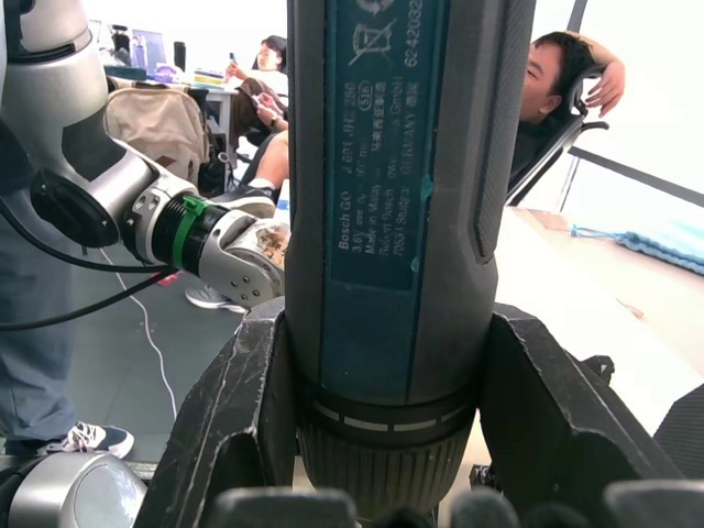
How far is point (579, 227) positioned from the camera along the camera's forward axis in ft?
2.33

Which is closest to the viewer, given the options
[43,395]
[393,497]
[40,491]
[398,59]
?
[398,59]

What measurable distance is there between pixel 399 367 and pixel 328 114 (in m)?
0.04

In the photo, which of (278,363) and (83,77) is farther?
(83,77)

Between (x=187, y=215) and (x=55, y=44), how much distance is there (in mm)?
120

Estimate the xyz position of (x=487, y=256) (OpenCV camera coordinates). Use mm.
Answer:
(21, -1, 68)

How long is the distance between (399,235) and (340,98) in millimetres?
21

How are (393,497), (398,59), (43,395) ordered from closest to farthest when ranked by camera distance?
(398,59) → (393,497) → (43,395)

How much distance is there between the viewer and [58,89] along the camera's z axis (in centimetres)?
25.3

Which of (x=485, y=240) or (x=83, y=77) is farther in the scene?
(x=83, y=77)

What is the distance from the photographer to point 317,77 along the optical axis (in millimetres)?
61

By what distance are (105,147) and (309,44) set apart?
288mm

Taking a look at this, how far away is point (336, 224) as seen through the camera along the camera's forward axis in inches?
2.56

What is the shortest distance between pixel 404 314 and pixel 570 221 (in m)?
0.77

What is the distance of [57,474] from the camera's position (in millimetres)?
297

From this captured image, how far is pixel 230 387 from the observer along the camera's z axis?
6.3 centimetres

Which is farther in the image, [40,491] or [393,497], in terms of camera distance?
[40,491]

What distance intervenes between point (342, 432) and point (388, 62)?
6.2 centimetres

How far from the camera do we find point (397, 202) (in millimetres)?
62

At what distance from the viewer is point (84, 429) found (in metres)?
0.95

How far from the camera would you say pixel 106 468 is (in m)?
0.33

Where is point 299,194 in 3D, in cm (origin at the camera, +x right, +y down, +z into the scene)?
(-0.8, -1.0, 6.7)

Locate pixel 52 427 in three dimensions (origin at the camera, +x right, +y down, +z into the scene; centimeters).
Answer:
(-63.4, 34.8, 89.8)
